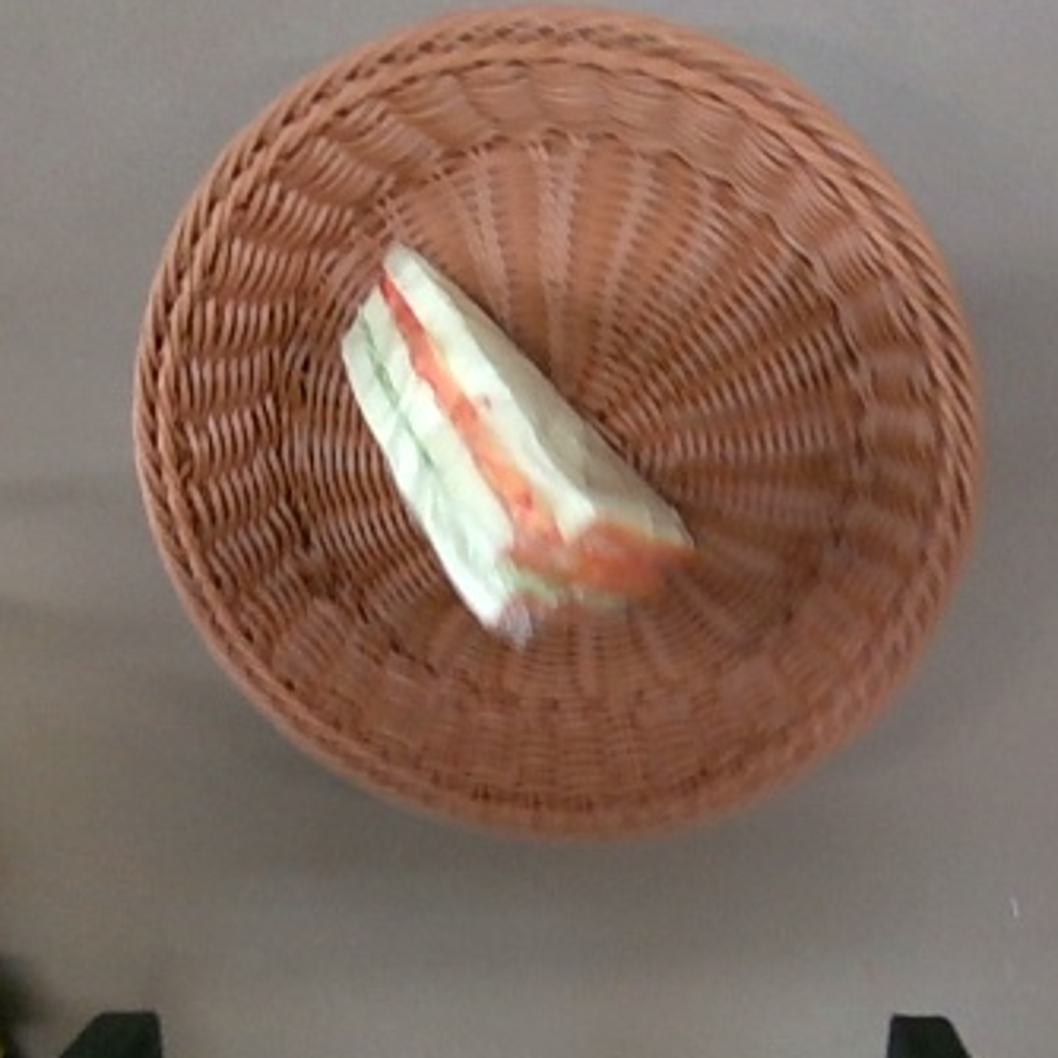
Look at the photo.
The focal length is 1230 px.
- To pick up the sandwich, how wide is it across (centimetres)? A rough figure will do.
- 6 cm
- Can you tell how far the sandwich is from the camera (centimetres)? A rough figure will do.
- 37 cm
